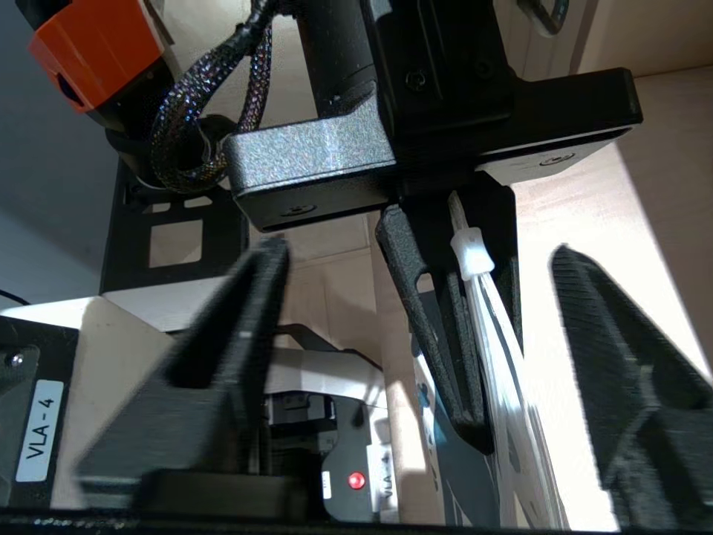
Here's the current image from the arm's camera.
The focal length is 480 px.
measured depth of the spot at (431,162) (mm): 145
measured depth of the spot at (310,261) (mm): 1284
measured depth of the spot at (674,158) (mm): 363
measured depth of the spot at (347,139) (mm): 144
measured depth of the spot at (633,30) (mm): 362
